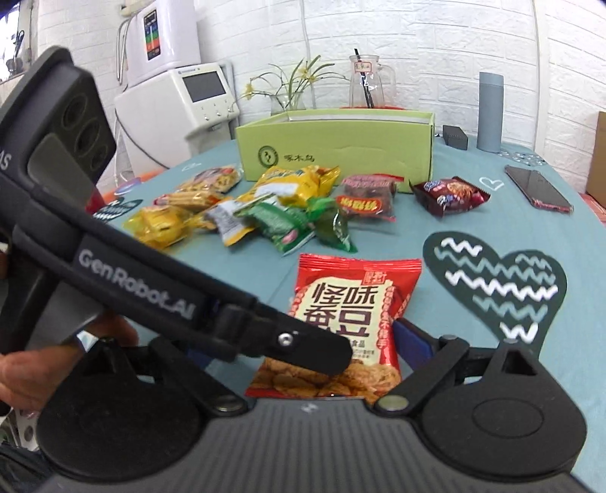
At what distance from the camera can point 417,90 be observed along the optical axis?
24.97 inches

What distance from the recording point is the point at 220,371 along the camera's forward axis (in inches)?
6.16

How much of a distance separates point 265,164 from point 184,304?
0.37 meters

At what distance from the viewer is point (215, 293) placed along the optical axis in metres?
0.07

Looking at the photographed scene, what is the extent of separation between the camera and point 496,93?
0.43m

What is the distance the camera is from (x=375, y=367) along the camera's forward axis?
0.395ft

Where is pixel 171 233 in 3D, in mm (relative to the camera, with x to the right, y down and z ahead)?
(-152, -21, 277)

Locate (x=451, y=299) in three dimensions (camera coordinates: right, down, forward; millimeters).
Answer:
(101, 34, 187)

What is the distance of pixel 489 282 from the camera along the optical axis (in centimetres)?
19.5

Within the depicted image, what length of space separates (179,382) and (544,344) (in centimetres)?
20.9

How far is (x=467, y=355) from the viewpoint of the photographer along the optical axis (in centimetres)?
7.8

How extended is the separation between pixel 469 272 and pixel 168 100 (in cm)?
88.9

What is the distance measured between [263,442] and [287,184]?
11.37 inches

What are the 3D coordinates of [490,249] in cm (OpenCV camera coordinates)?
(16.8, -0.3, 22.9)

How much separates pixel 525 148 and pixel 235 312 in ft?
2.67

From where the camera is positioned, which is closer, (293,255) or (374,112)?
(293,255)

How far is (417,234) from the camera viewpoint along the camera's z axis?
262 millimetres

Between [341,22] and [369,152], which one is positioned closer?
[369,152]

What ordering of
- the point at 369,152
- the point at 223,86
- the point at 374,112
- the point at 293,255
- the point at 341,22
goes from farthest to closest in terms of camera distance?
1. the point at 223,86
2. the point at 341,22
3. the point at 374,112
4. the point at 369,152
5. the point at 293,255

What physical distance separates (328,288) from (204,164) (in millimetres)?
528

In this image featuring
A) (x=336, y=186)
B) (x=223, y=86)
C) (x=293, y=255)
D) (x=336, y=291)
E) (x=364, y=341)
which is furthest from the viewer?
(x=223, y=86)

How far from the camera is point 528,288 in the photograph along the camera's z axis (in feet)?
0.59

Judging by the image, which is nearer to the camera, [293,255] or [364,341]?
[364,341]
